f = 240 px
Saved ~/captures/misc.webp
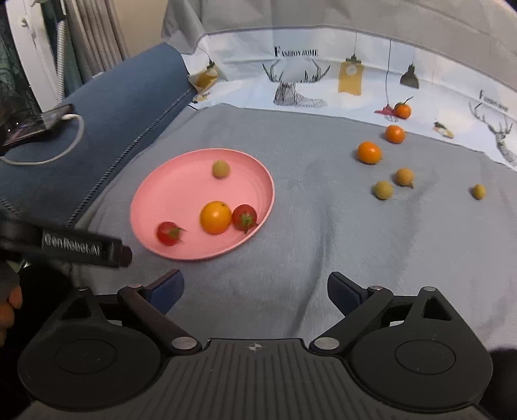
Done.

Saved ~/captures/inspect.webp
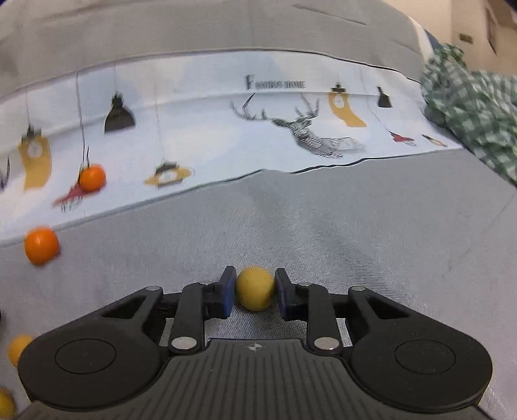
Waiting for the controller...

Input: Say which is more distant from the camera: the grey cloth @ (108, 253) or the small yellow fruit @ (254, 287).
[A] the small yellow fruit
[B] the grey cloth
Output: [B] the grey cloth
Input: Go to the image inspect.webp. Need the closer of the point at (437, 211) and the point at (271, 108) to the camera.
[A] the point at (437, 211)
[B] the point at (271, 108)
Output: [A] the point at (437, 211)
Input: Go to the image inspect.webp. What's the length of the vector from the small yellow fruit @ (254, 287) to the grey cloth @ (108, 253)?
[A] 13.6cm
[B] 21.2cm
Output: [A] 13.6cm
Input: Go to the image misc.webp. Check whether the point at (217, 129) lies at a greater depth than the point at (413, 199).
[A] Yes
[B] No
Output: [A] Yes
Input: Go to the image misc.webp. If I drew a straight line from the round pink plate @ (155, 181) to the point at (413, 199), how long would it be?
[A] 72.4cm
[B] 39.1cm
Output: [B] 39.1cm
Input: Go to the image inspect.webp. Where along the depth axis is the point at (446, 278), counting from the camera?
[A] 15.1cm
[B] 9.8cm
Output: [A] 15.1cm
